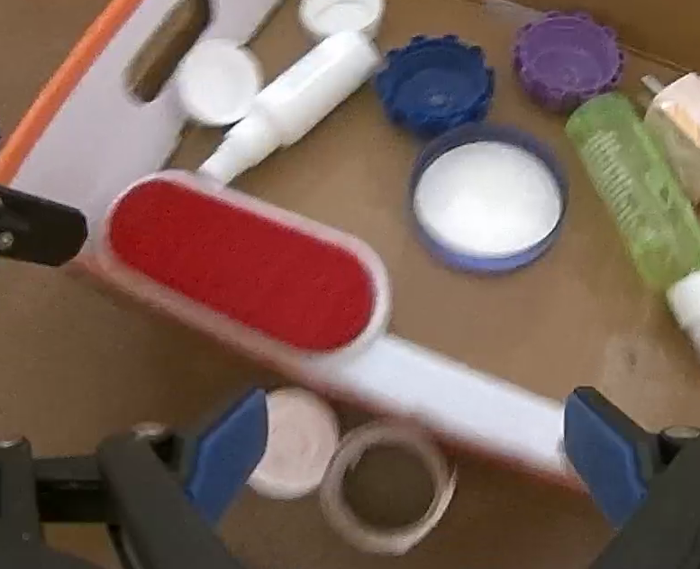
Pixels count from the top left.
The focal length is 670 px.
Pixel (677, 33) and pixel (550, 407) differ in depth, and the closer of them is pixel (550, 407).
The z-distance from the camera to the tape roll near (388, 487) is 25.4 centimeters.
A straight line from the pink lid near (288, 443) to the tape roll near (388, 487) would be 4.2 centimeters long.
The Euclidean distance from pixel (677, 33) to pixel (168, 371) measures 28.7 centimeters.
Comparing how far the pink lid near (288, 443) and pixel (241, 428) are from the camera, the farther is the pink lid near (288, 443).
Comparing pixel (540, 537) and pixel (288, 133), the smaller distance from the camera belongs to pixel (540, 537).
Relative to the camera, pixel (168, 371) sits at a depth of 28.3 centimeters.
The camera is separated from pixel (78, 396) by 28.4 centimeters.
